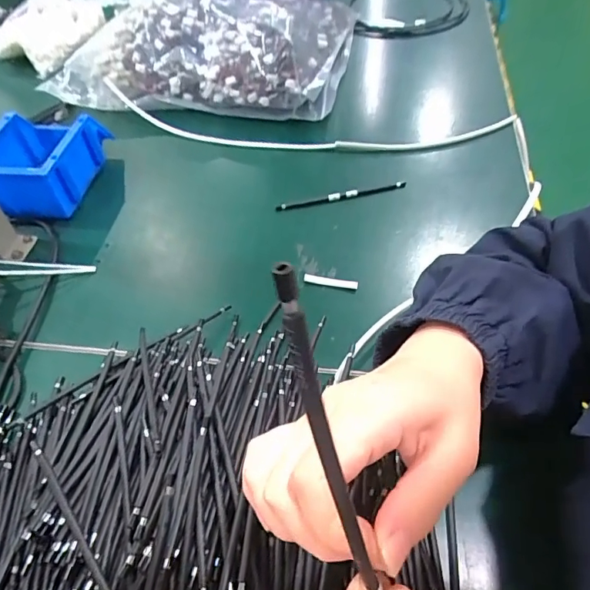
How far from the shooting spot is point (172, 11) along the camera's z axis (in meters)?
0.732

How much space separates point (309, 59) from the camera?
2.193 feet

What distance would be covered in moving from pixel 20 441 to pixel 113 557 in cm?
14.7

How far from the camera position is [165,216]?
1.955 feet

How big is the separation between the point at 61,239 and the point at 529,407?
20.11 inches

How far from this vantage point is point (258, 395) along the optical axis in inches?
13.15

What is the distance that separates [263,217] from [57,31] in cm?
58.2

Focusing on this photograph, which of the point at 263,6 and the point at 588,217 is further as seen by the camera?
the point at 263,6

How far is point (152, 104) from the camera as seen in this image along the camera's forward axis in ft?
2.344

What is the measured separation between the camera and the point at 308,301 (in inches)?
19.03

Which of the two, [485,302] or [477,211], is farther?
[477,211]

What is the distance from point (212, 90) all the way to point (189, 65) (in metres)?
0.050

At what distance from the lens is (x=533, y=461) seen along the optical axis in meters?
0.345

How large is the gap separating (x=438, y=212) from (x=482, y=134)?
0.472ft

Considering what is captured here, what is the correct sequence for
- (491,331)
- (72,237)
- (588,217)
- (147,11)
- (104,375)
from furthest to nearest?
(147,11)
(72,237)
(104,375)
(588,217)
(491,331)

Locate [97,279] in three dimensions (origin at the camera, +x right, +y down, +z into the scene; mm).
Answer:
(-215, -16, 531)

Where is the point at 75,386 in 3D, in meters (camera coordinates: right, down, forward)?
(-0.183, 0.077, 0.404)

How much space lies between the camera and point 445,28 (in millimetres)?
864

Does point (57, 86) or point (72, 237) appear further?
point (57, 86)

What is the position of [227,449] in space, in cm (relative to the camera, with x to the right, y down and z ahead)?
(-4.3, 10.0, 30.8)

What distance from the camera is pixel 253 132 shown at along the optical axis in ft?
2.341

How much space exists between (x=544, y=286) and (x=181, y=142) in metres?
0.537

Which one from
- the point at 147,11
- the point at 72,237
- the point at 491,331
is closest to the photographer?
the point at 491,331
